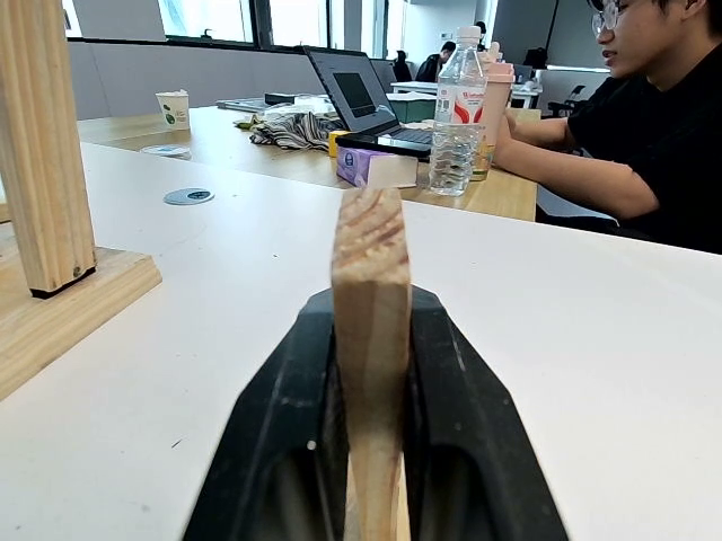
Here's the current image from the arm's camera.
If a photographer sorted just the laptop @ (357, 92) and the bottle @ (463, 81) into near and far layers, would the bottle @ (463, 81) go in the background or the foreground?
The foreground

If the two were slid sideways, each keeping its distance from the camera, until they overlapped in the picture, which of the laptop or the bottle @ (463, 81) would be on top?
The bottle

